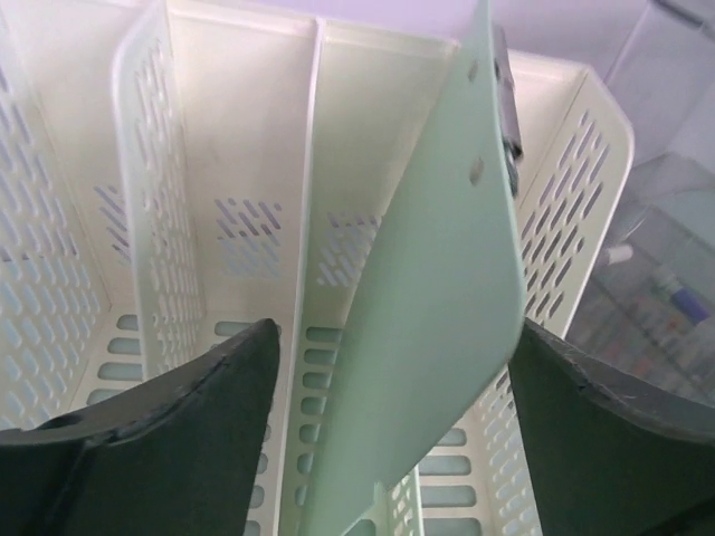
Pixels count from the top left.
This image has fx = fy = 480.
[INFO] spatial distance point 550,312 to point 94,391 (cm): 34.0
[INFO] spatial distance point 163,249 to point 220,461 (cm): 20.4
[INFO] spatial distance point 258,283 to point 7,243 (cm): 18.2
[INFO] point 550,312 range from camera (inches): 11.8
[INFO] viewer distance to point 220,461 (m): 0.103
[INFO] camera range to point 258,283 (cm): 41.9
